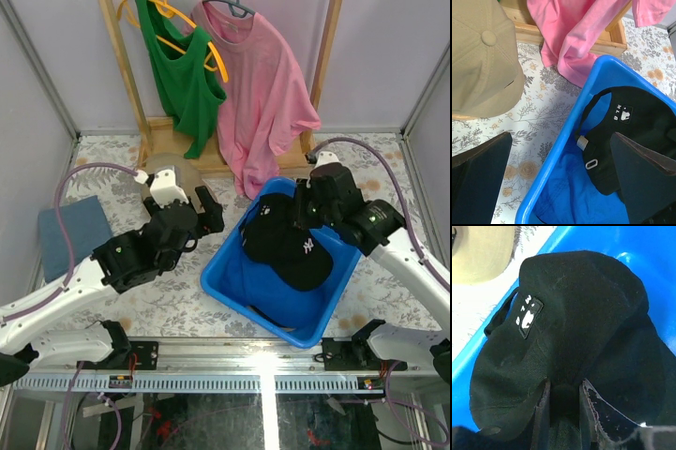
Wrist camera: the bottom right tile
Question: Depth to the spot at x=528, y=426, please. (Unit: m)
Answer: 0.076 metres

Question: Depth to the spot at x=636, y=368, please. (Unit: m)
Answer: 0.166 metres

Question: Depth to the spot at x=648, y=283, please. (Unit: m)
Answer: 0.345 metres

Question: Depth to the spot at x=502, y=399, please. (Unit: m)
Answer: 0.183 metres

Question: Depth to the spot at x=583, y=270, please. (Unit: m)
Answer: 0.174 metres

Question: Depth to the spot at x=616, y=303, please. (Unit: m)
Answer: 0.160 metres

